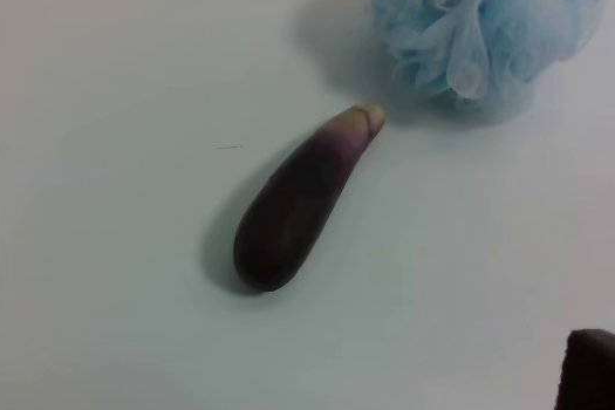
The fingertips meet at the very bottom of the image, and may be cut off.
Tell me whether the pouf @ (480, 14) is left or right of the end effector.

Right

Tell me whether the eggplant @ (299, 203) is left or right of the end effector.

Right

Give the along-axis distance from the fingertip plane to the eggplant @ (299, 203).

Approx. 10.2 inches

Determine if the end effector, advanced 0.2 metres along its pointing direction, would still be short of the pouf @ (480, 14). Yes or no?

Yes

